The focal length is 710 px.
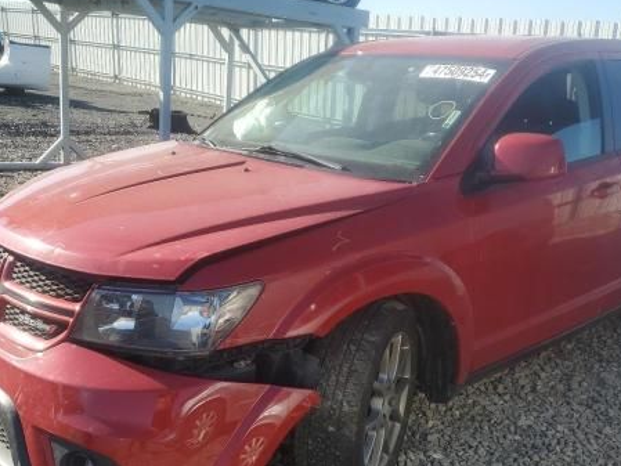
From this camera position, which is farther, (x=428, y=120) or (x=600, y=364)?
(x=600, y=364)

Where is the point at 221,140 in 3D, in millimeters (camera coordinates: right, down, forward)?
(-450, -471, 3648)

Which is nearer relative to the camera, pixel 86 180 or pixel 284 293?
pixel 284 293

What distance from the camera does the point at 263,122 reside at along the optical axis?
144 inches

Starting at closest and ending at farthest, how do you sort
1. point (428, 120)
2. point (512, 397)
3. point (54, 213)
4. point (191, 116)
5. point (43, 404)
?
1. point (43, 404)
2. point (54, 213)
3. point (428, 120)
4. point (512, 397)
5. point (191, 116)

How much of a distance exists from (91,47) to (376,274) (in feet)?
86.8

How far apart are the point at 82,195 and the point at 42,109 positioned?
1521 centimetres

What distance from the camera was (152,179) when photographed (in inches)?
114

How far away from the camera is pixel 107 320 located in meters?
2.11

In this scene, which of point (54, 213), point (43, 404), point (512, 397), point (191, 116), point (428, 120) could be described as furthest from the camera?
point (191, 116)

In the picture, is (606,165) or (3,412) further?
(606,165)

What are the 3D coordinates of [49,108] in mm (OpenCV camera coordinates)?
(-6170, -2928, 17061)

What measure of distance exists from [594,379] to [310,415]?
7.45 ft

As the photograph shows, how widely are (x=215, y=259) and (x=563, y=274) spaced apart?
1.95m

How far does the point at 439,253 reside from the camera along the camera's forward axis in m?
2.70

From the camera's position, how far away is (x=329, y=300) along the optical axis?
2.28 m

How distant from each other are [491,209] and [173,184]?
1.30 metres

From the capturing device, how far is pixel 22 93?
19.4 m

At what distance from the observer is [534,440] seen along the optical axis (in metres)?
3.28

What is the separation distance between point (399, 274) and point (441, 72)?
124 cm

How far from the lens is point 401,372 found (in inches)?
111

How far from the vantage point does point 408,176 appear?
280 cm

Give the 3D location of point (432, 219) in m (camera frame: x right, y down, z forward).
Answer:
(0.47, -0.05, 2.69)
